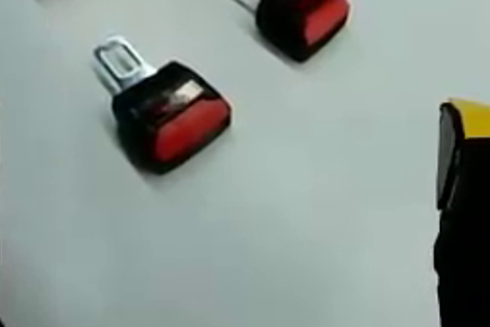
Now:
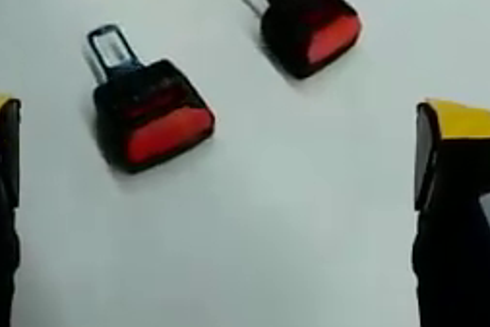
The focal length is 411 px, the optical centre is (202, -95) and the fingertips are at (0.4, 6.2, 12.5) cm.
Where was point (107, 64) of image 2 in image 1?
[118, 76]
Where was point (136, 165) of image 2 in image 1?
[164, 164]
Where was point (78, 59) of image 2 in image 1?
[88, 73]
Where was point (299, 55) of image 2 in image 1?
[296, 40]
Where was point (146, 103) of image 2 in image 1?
[163, 104]
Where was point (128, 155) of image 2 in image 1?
[155, 155]
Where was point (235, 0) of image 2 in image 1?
[227, 1]
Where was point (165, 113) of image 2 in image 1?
[184, 110]
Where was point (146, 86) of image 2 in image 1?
[160, 88]
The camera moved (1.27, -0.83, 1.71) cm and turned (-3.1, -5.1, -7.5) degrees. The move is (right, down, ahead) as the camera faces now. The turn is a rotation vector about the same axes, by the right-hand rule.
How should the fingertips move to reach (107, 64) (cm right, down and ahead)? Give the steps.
Match in image 1: (118, 76)
Lens distortion: noticeable, but triangulation still works here
Corrected for the turn = (118, 76) rotated by (3.1, 5.1, 7.5) degrees = (137, 38)
Parallax in x = 137 - 107 = 30 px
Pixels from centre = 137 - 202 = -65 px
Depth = (focal length × move right - pixels from centre × move ahead) / parallax = (411 × 1.27 - (-65) × 1.71) / 30 = (521.97 - (-111.15)) / 30 = 633.12 / 30 = 21.1 cm
Right of the camera ≈ -5.3 cm
Down from the camera ≈ 8.8 cm
Offset = (right, down, depth) - fingertips = (-5.3, 8.8, 21.1) - (0.4, 6.2, 12.5) = (-5.7, 2.6, 8.6) cm
Would closing now pinch that exact spot? no
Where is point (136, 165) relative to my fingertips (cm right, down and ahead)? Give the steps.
Match in image 1: (164, 164)
Lens distortion: too large to triangulate
Depth by eye ≈ 16.8 cm
Right of the camera ≈ -3.2 cm
Down from the camera ≈ 12.5 cm
Offset = (right, down, depth) - fingertips = (-3.2, 12.5, 16.8) - (0.4, 6.2, 12.5) = (-3.6, 6.3, 4.3) cm
Would closing now pinch that exact spot? no
